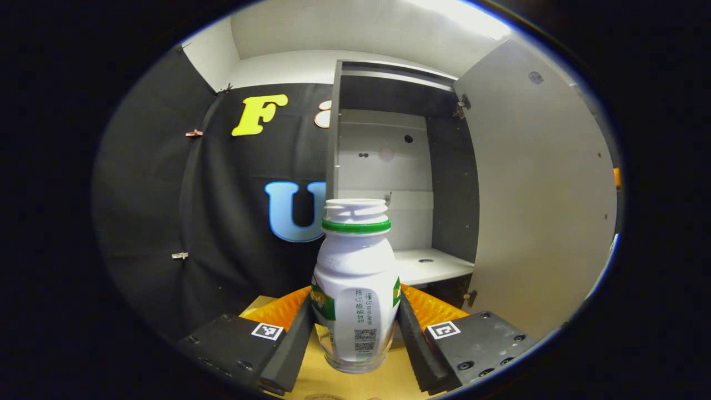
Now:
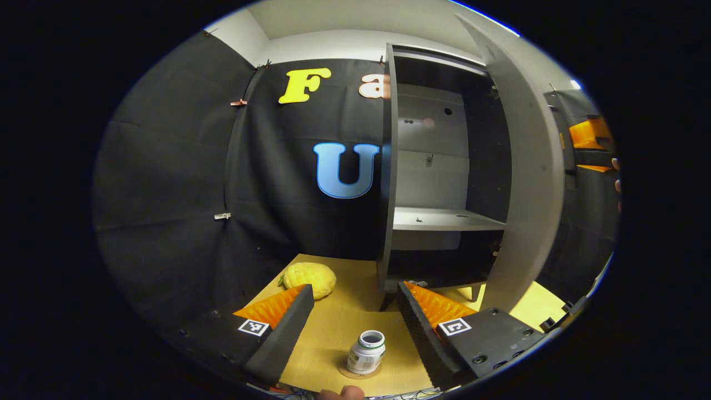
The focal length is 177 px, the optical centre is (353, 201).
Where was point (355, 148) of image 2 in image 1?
[309, 186]
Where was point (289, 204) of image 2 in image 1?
[242, 247]
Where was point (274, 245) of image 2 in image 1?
[232, 286]
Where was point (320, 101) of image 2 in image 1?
[273, 134]
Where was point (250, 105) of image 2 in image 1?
[205, 137]
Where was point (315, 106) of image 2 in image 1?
[268, 139]
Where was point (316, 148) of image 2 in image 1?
[268, 187]
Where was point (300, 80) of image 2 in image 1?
[255, 108]
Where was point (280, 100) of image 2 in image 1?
[233, 132]
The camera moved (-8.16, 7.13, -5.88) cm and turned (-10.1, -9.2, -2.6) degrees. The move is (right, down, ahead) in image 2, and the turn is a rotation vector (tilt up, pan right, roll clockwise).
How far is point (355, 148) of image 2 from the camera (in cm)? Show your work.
Match in image 1: (309, 186)
Lens distortion: too large to triangulate
Depth by eye ~ 81.0 cm
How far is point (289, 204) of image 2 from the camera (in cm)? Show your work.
Match in image 1: (242, 247)
Lens distortion: too large to triangulate
Depth by eye ~ 85.1 cm
